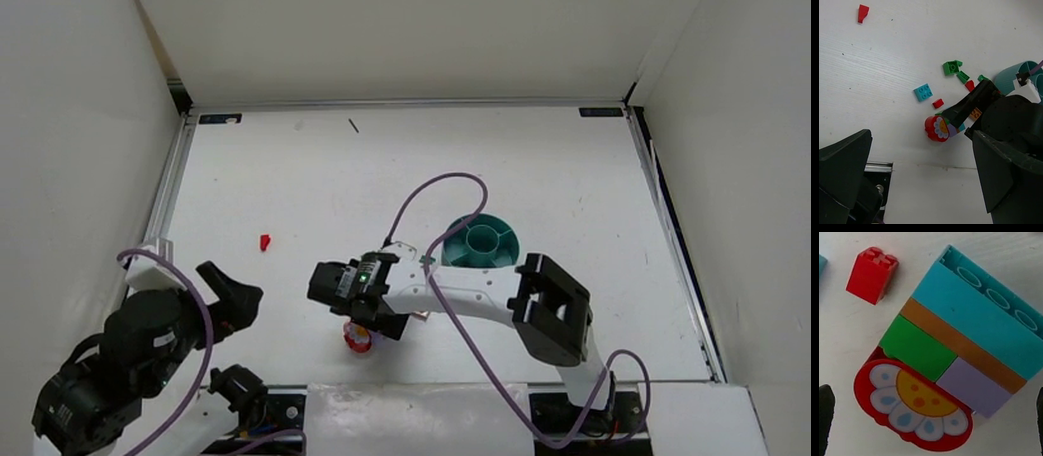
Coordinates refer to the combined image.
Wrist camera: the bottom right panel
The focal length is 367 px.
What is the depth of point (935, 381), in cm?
17.0
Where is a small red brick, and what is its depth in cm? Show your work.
Location: (872, 275)
Edge pixels: (859, 298), (882, 251)
Size in pixels = √((882 - 859)² + (298 - 251)²) = 52 px
Actual size ≈ 2.5 cm
Distance from the camera = focal length × actual size / size in pixels = 367 × 2.5 / 52 = 17.6 cm
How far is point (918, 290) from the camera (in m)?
0.15
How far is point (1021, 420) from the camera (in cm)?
21.1
